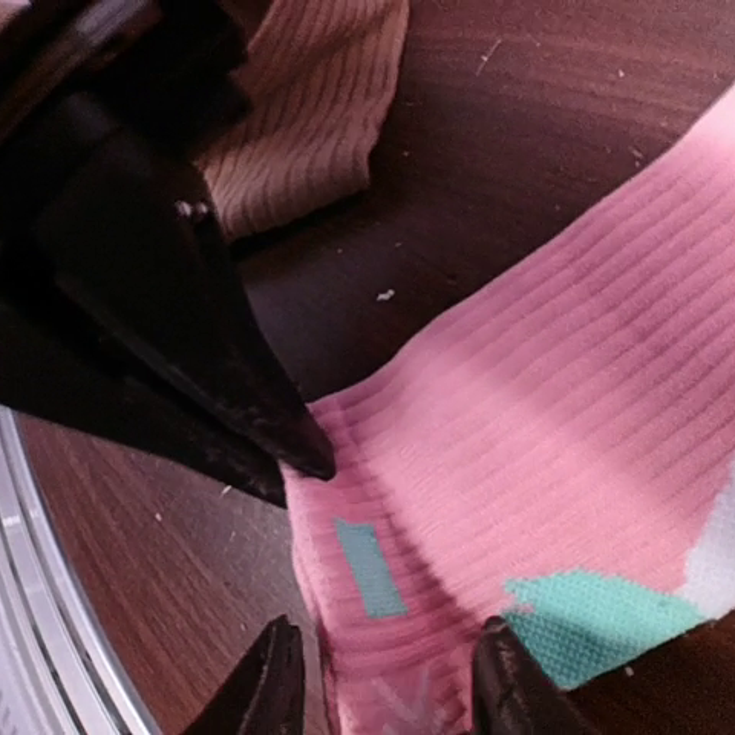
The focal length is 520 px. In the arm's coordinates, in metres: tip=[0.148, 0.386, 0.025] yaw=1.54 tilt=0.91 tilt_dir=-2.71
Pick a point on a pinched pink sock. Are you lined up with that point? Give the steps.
Pinched pink sock: pixel (610, 444)
Going straight down, the gripper lands at: (386, 642)
Error right in the picture ≈ 0.044 m
Error up in the picture ≈ 0.035 m
Picture right, in the arm's axes = (cos(yaw), sin(yaw)) = (cos(1.54), sin(1.54)) = (0.031, 1.000)
Picture up, in the arm's axes = (-sin(yaw), cos(yaw)) = (-1.000, 0.031)
Move = error right × picture right + error up × picture up = 0.044 × (0.031, 1.000) + 0.035 × (-1.000, 0.031) = (-0.034, 0.045) m
Goal = tip + move = (0.148, 0.386) + (-0.034, 0.045) = (0.114, 0.431) m
Length of the move = √((-0.034)² + 0.045²) = 0.056 m
Lined up (within 0.02 m)? 0.056 ≥ 0.02, so no
